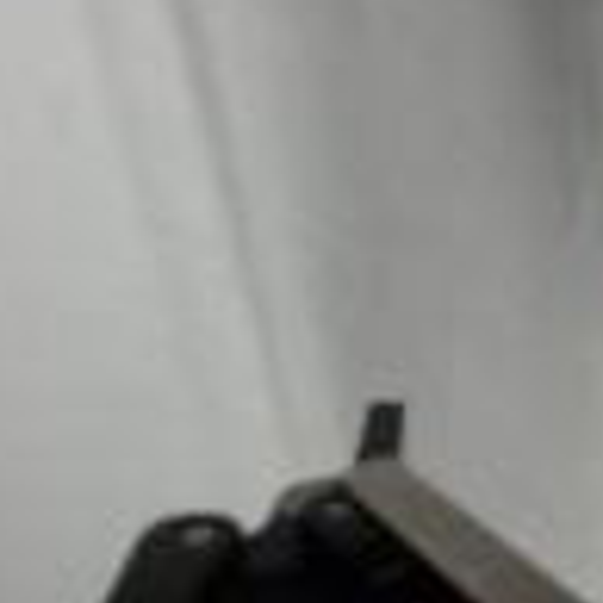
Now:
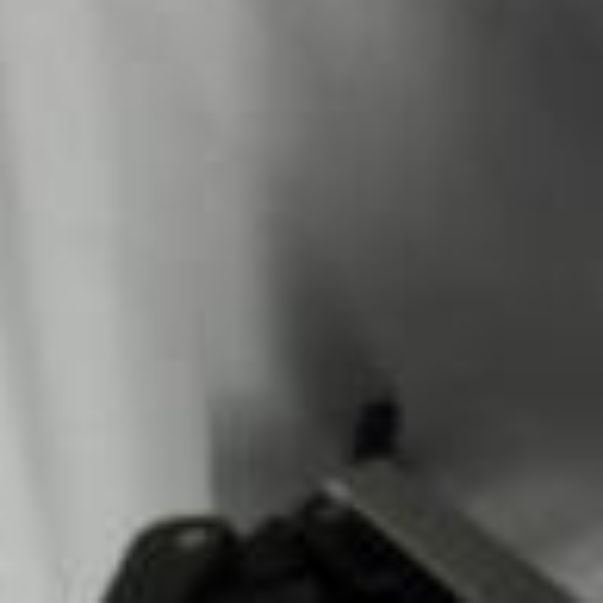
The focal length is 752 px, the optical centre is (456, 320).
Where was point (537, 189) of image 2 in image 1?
[549, 25]
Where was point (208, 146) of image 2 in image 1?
[411, 27]
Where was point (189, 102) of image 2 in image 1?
[402, 9]
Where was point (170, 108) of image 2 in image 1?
[395, 13]
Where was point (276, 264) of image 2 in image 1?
[443, 75]
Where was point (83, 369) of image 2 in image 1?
[366, 135]
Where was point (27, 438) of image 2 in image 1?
[344, 170]
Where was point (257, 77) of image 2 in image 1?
out of view
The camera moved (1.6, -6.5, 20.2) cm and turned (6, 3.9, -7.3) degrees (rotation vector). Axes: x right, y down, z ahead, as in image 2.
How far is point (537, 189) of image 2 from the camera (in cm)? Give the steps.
In image 1: (549, 25)
Lens distortion: small
Corrected for the turn = (549, 25) rotated by (-6, -3.9, 7.3) degrees = (526, 124)
Parallax in y = 124 - 189 = -65 px
Pixels from centre = 124 - 320 = -196 px
Depth = (focal length × move down - pixels from centre × move ahead) / parallax = (752 × (-6.5) - (-196) × 20.2) / (-65) = (-4888 - (-3959.2)) / (-65) = -928.8 / (-65) = 14.3 cm
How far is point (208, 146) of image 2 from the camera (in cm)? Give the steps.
In image 1: (411, 27)
Lens distortion: small
Corrected for the turn = (411, 27) rotated by (-6, -3.9, 7.3) degrees = (394, 107)
Parallax in x = 394 - 208 = 186 px
Pixels from centre = 394 - 456 = -62 px
Depth = (focal length × move right - pixels from centre × move ahead) / parallax = (752 × 1.6 - (-62) × 20.2) / 186 = (1203.2 - (-1252.4)) / 186 = 2455.6 / 186 = 13.2 cm
